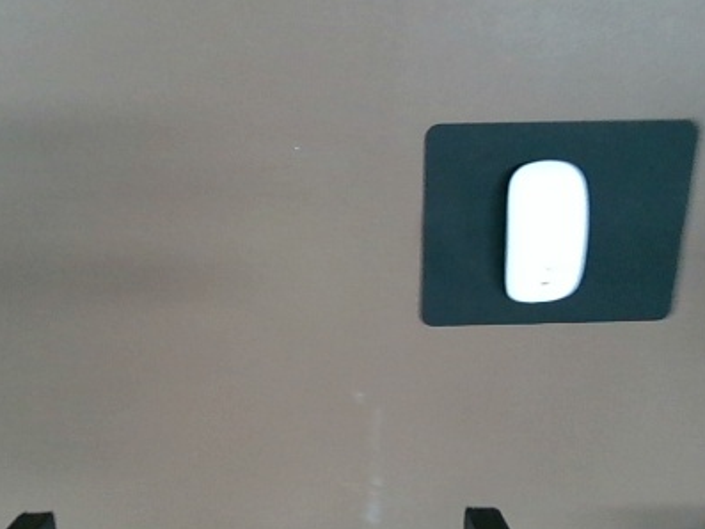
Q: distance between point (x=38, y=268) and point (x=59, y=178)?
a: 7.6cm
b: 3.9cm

a: 7.6cm

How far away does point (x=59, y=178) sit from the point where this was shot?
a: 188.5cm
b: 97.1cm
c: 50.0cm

c: 50.0cm

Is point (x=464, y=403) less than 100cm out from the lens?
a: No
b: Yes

b: Yes

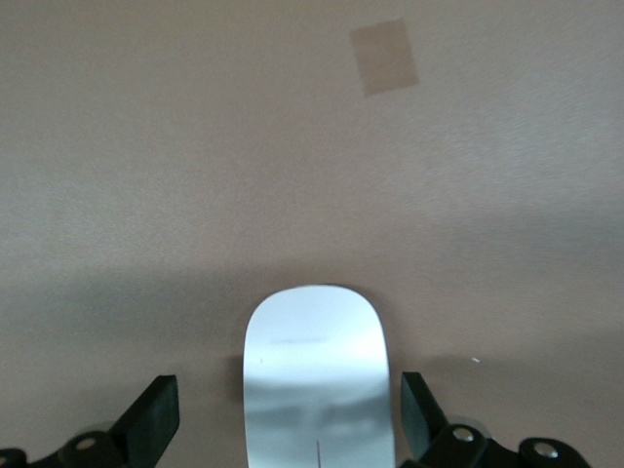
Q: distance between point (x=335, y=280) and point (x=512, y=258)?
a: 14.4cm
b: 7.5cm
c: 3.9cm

b: 7.5cm

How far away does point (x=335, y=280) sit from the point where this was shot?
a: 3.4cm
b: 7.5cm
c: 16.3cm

c: 16.3cm

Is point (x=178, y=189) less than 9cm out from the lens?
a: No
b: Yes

a: No

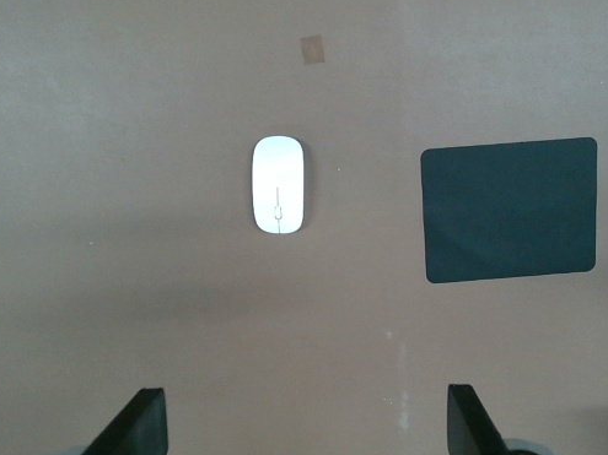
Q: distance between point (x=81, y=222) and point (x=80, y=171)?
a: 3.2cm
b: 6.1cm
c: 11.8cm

b: 6.1cm

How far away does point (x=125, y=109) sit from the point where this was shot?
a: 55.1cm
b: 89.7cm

a: 55.1cm

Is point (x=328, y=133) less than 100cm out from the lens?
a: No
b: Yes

b: Yes

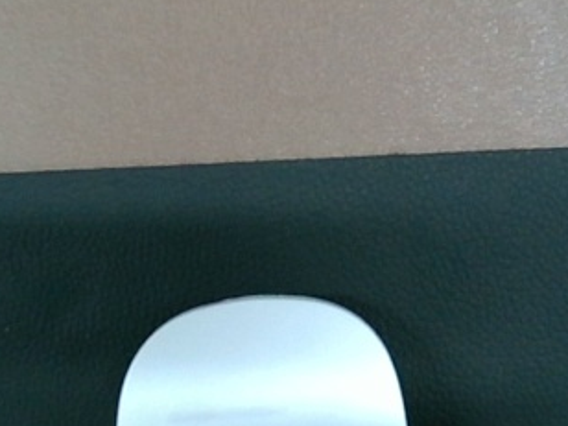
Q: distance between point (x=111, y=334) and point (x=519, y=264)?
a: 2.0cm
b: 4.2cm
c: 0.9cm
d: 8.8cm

d: 8.8cm

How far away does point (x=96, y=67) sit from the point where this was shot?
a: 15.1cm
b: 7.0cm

a: 15.1cm

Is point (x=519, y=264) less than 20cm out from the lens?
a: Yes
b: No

a: Yes

